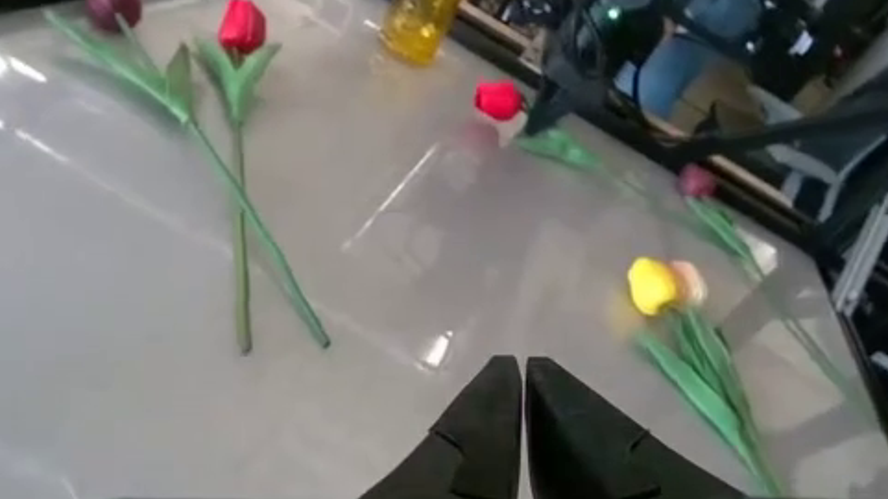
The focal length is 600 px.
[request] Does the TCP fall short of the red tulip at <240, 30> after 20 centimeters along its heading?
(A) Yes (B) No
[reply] (A)
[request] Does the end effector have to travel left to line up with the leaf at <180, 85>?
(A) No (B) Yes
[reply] (B)
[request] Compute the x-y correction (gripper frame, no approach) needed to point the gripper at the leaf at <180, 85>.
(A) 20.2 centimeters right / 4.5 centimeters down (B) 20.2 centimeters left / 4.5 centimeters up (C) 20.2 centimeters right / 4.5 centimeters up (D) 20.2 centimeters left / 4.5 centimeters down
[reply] (B)
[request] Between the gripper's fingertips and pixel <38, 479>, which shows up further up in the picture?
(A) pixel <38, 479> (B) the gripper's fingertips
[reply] (B)
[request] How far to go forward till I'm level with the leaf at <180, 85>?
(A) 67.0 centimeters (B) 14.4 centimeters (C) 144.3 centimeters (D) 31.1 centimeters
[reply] (D)
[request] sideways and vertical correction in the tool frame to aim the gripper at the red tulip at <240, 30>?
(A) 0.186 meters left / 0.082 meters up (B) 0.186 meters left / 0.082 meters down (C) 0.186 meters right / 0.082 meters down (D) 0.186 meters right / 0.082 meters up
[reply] (A)
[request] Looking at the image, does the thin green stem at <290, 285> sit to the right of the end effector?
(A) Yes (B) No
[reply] (B)
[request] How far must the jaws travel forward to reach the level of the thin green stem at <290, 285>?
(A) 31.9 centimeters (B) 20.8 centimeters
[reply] (B)
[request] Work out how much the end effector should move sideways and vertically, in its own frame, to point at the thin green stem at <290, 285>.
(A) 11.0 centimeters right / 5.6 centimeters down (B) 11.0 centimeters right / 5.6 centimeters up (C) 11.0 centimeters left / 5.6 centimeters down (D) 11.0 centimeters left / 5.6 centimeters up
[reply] (C)
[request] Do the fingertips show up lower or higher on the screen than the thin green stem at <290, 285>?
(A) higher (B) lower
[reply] (B)
